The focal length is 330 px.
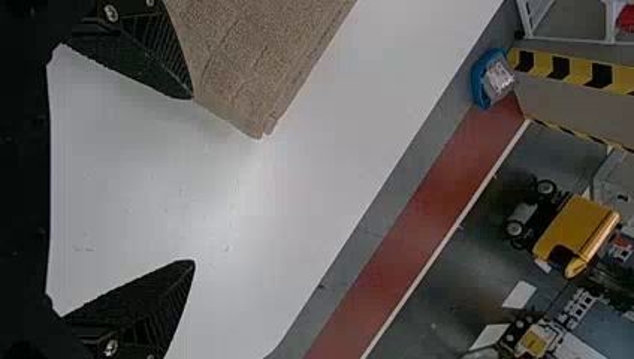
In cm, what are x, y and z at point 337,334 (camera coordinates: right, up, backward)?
(10.9, -111.2, -230.4)

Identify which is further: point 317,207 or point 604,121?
point 604,121

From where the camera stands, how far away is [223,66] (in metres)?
0.207

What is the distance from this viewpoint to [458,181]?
2.369 metres

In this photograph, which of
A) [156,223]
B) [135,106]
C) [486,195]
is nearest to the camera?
[135,106]

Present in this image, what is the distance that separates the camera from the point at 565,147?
362.0 centimetres

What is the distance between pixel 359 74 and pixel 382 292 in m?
2.370

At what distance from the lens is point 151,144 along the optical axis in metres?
0.229

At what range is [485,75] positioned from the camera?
70.94 inches

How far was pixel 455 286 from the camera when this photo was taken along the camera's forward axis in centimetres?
346.1

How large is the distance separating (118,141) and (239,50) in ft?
0.333

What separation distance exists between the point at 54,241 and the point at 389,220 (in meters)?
1.920

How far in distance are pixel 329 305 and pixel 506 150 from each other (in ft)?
6.157

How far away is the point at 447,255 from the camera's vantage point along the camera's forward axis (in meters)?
2.900

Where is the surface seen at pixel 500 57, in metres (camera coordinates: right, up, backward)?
(0.988, 0.668, -1.786)

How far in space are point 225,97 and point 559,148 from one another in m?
4.254

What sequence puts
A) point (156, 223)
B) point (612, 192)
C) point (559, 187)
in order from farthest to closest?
point (612, 192) → point (559, 187) → point (156, 223)

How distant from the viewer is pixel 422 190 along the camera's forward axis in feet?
6.917

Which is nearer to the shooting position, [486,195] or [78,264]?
[78,264]

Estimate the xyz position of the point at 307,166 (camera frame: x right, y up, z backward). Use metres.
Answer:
(-0.015, 0.011, -0.325)

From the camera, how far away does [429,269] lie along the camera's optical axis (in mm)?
2794

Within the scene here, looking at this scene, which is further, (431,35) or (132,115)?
(431,35)

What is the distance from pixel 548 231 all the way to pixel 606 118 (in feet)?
5.706
